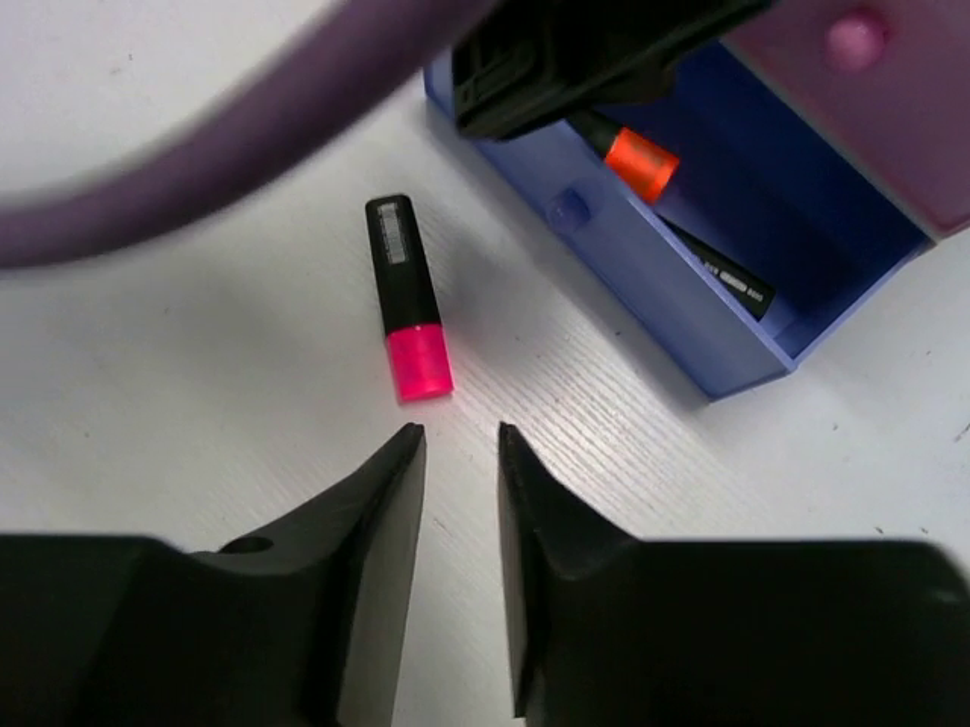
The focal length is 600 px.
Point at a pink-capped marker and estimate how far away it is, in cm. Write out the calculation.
Pixel: (406, 318)
Opposite edges: (381, 303), (433, 293)
Span in pixels = √((433 − 381)² + (303 − 293)²) = 53 px
Physical span ≈ 2.5 cm
Depth = focal length × physical span / span in pixels = 600 × 2.5 / 53 = 28.3 cm
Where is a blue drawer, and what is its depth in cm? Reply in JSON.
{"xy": [652, 290], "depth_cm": 26.4}
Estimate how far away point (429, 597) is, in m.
0.268
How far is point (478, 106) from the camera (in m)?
0.169
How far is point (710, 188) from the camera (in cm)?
31.3
